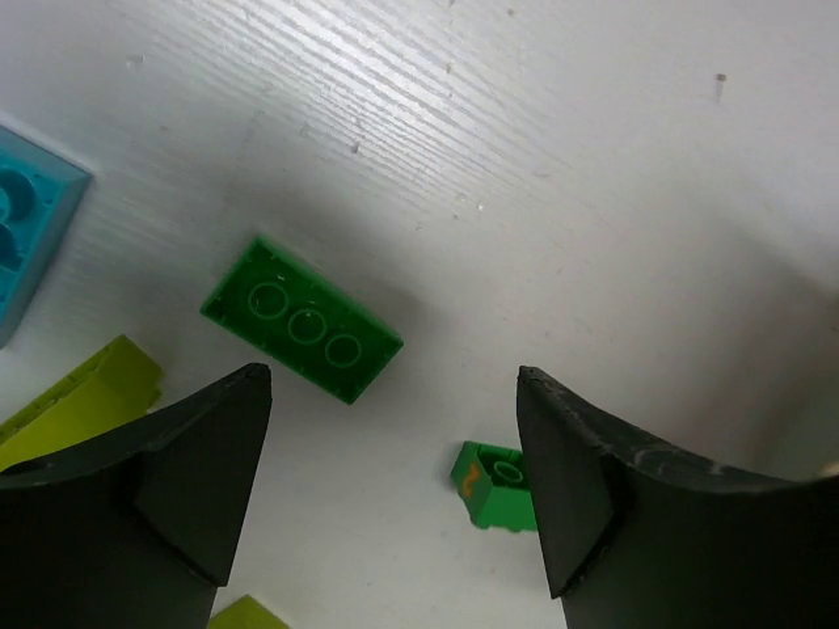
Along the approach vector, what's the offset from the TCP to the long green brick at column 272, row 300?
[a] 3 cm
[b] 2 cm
a
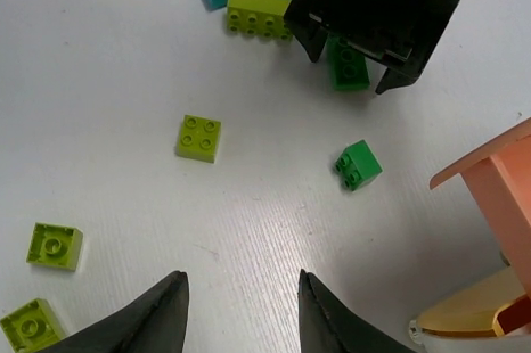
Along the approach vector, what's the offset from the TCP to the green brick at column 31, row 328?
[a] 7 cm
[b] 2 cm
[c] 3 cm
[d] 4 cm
a
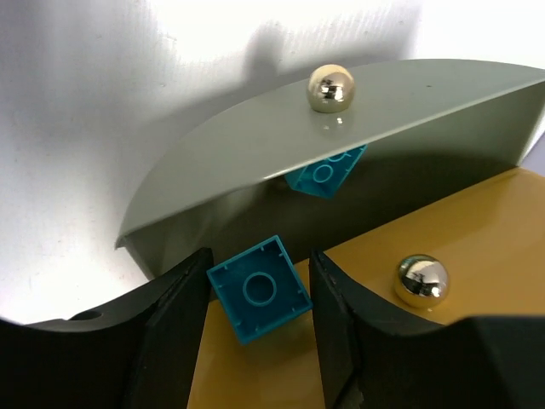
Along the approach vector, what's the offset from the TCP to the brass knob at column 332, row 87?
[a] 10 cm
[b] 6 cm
b
